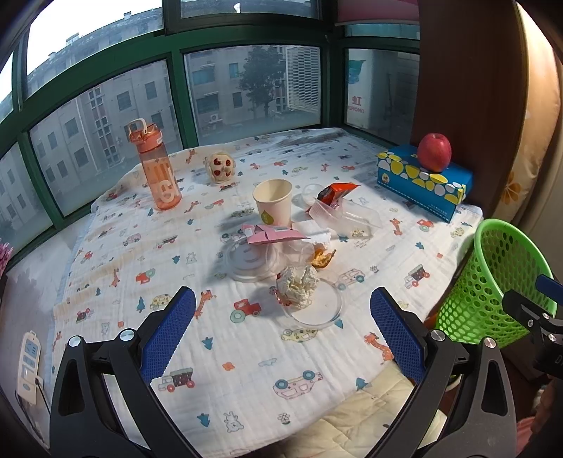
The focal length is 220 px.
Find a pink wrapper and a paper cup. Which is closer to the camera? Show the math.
Pink wrapper: pixel (274, 235), depth ≈ 27.6 cm
Paper cup: pixel (273, 202), depth ≈ 33.9 cm
Comparison: 27.6 < 33.9
Closer to the camera: pink wrapper
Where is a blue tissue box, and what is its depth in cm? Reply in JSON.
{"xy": [424, 178], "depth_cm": 38.3}
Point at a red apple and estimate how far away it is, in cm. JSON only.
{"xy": [435, 151], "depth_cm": 34.9}
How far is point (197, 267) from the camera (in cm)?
34.8
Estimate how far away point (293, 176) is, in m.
0.57
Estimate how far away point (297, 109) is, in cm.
82.3
